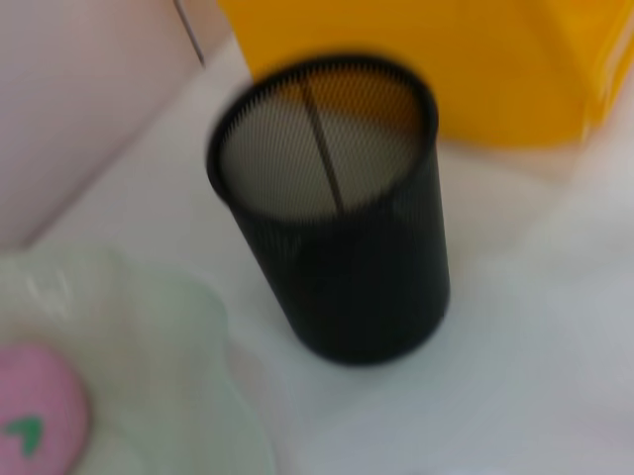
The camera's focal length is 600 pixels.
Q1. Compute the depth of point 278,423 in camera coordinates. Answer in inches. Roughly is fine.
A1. 11 inches.

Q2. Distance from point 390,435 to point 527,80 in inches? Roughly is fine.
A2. 6 inches.

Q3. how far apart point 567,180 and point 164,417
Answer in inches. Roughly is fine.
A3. 9 inches.

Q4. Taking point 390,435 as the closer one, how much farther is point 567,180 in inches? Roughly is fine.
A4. 2 inches.

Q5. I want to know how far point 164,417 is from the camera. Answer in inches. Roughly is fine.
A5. 11 inches.

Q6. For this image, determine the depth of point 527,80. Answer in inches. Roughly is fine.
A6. 11 inches.

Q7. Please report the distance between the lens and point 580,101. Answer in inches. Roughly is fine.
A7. 10 inches.

